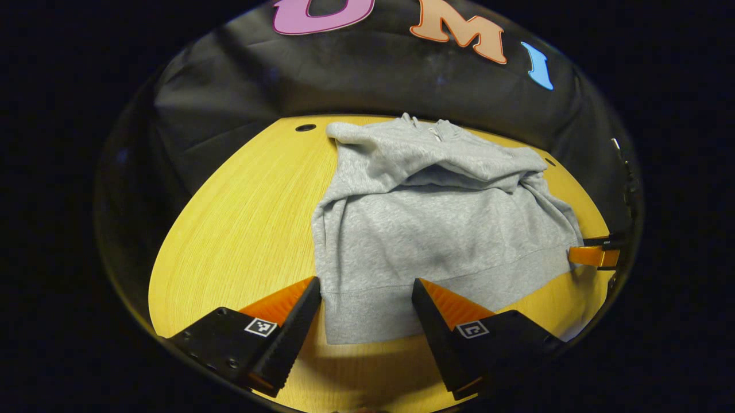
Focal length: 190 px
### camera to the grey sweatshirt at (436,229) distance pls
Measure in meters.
0.183 m

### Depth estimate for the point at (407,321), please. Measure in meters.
0.118 m

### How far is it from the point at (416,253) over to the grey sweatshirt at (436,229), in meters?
0.041 m

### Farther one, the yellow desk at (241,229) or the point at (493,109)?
the point at (493,109)

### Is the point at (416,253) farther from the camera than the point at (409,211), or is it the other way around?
the point at (409,211)

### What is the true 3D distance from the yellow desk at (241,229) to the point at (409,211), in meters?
0.199 m

